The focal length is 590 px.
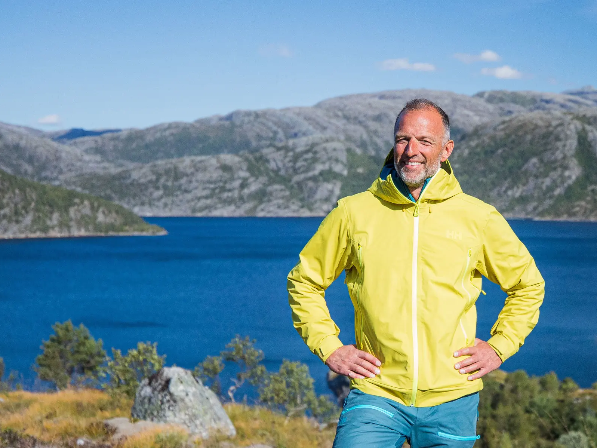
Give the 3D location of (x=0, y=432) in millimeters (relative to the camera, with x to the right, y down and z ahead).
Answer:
(-3906, 2735, 7766)

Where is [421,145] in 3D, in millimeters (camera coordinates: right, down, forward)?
(750, -480, 3577)

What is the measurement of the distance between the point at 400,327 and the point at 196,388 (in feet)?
26.3

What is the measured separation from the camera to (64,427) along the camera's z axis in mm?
8936

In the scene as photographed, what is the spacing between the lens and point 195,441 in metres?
8.97

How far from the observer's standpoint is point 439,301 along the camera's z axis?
336 centimetres

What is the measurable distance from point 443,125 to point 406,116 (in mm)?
244

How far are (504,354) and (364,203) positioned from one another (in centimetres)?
123

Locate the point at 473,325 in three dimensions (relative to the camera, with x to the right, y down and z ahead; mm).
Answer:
(1061, 619, 3559)

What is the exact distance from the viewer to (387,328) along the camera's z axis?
3.38m

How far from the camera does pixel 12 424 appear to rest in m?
9.29

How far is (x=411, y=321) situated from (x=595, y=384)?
4653cm

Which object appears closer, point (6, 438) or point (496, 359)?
point (496, 359)

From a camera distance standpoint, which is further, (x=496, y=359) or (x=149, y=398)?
(x=149, y=398)

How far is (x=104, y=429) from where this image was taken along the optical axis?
29.7ft

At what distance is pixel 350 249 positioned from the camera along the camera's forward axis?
11.8ft

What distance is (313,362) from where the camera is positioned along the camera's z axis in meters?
61.3

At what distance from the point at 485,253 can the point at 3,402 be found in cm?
1184

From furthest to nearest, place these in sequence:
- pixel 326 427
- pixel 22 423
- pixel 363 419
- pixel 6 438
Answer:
pixel 326 427, pixel 22 423, pixel 6 438, pixel 363 419

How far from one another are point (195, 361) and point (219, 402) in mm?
49142

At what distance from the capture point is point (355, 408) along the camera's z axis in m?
3.38

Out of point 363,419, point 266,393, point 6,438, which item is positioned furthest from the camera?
point 266,393

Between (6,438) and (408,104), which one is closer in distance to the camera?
(408,104)
